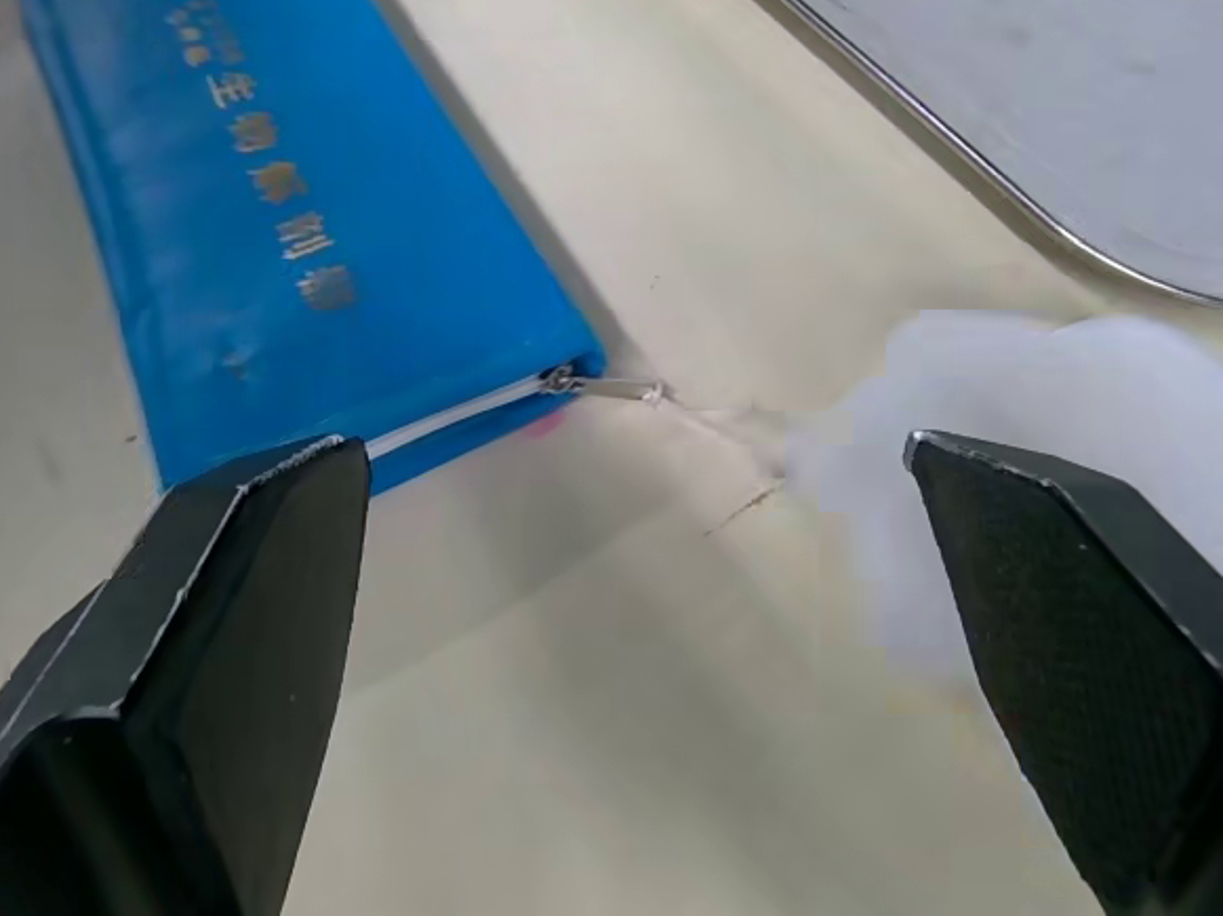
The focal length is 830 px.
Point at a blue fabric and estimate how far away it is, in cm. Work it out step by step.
Position in the image: (411, 304)
Endpoints: (98, 236), (454, 128)
Apparent size = sqrt((454 - 98)**2 + (236 - 128)**2) = 372 px
Physical size ~ 8.2 cm
Depth = focal length * physical size / apparent size = 830 * 8.2 / 372 = 18.3 cm
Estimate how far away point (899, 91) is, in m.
0.22
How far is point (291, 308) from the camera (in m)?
0.17
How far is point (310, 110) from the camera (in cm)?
19.8
